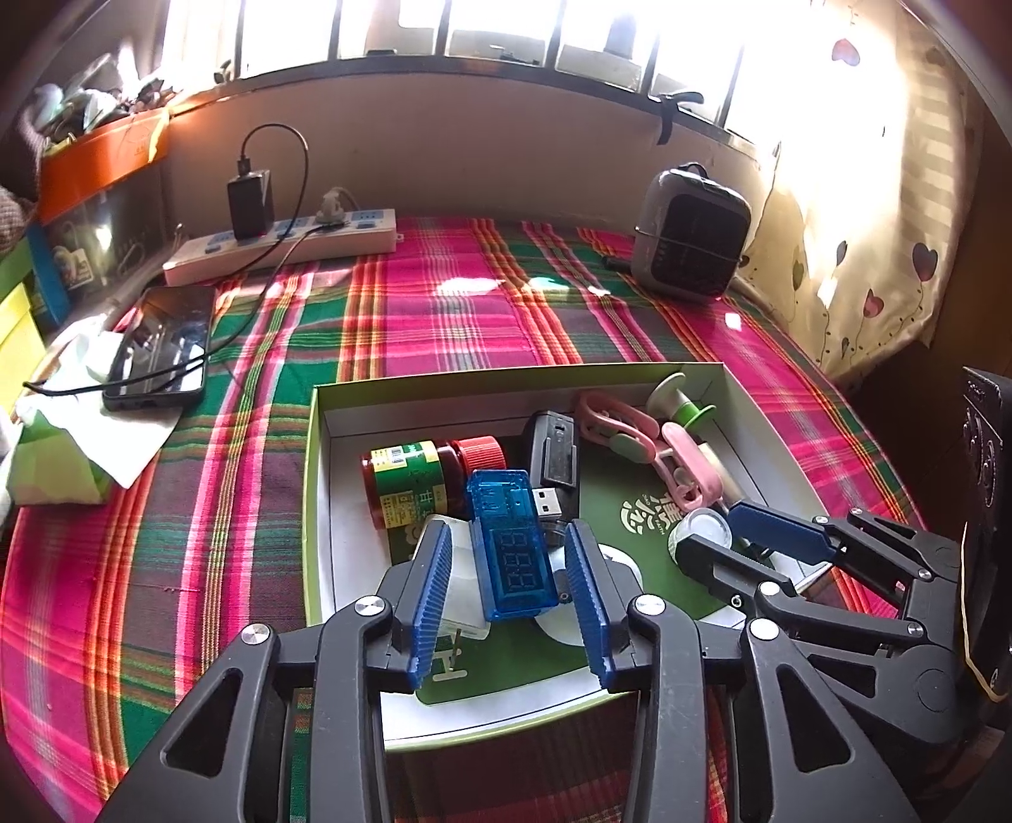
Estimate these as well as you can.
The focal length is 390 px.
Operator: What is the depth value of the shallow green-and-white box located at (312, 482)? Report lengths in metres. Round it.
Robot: 0.13 metres
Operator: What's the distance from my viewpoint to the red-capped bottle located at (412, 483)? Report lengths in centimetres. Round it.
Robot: 14 centimetres
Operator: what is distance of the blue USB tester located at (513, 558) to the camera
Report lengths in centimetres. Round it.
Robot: 12 centimetres
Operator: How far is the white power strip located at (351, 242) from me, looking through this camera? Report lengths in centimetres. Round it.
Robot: 32 centimetres
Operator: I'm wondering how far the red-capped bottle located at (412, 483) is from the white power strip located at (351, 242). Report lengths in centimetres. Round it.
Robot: 29 centimetres
